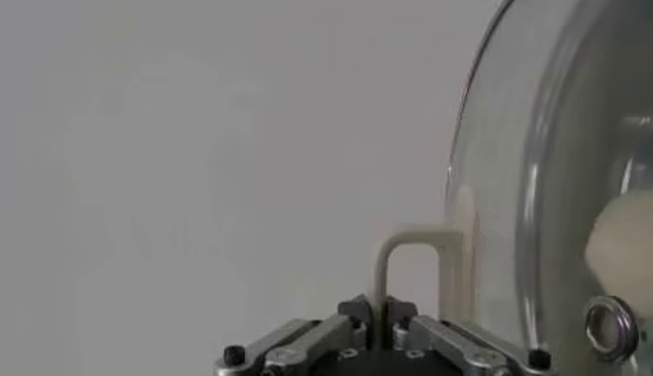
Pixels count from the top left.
- What distance separates pixel (40, 324) from the camera?
- 54.2 centimetres
- For the log: distance between pixel (71, 279) and pixel (100, 351)?
- 8.9 centimetres
- depth from camera for pixel (207, 72)
- 53.8 centimetres
- From the camera, how far is pixel (100, 351)?
- 54.0 centimetres
